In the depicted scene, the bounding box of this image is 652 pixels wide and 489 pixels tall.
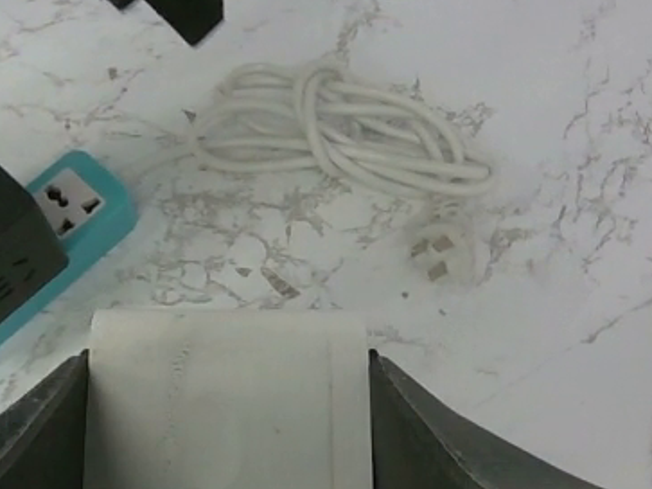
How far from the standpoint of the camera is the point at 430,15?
505mm

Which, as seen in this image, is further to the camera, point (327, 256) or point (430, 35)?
point (430, 35)

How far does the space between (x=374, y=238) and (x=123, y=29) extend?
0.731 feet

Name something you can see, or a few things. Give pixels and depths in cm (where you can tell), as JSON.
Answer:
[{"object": "plug", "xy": [225, 450], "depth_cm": 12.8}, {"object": "coiled white cable", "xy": [342, 126]}]

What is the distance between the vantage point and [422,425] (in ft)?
0.349

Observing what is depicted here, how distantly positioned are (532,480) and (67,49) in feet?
1.467

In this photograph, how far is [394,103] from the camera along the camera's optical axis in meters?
0.427

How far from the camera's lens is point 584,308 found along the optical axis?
418 millimetres

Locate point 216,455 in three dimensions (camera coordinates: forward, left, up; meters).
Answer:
(0.127, 0.020, -0.039)

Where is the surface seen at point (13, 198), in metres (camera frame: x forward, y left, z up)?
(0.302, 0.140, 0.021)

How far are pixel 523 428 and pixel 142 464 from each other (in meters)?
0.295

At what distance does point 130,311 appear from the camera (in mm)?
138

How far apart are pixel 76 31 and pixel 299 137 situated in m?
0.171

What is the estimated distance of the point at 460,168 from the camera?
0.405m

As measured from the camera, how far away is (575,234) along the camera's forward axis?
43.9cm

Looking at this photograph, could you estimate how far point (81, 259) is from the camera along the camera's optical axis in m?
0.375

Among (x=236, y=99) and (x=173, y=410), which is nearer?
(x=173, y=410)

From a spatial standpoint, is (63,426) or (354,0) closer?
(63,426)
